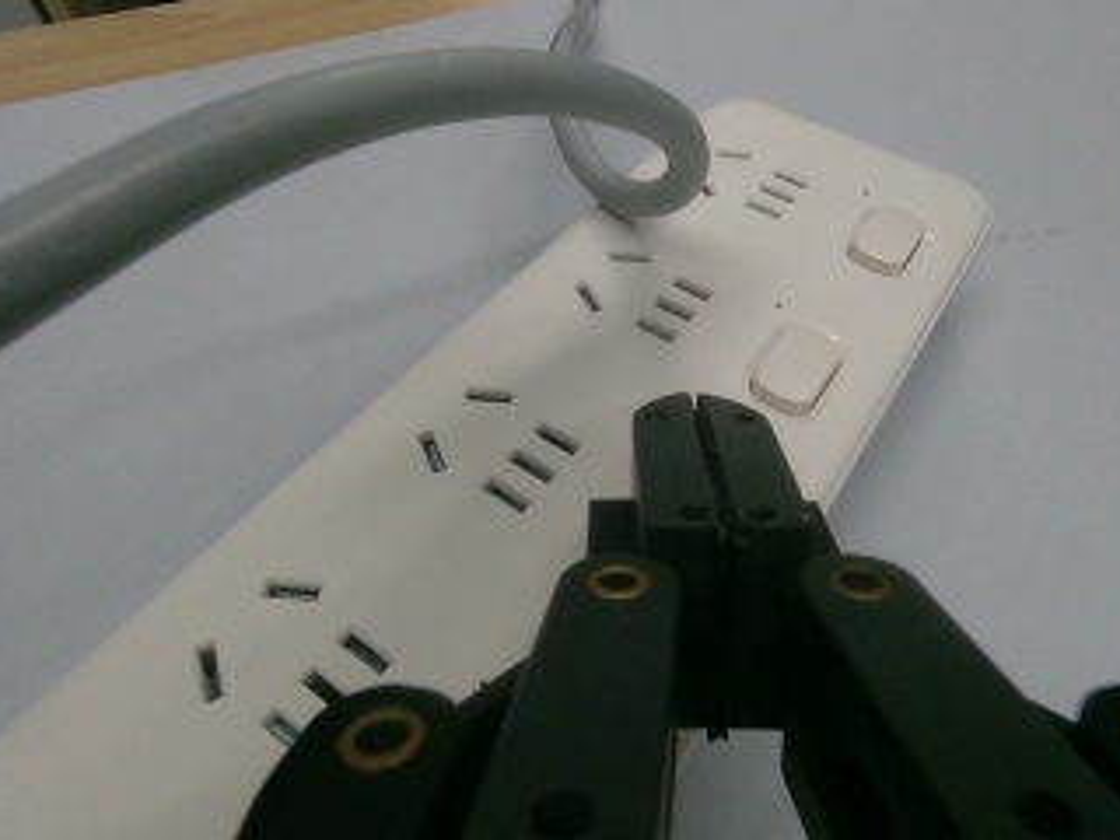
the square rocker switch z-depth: 5 inches.
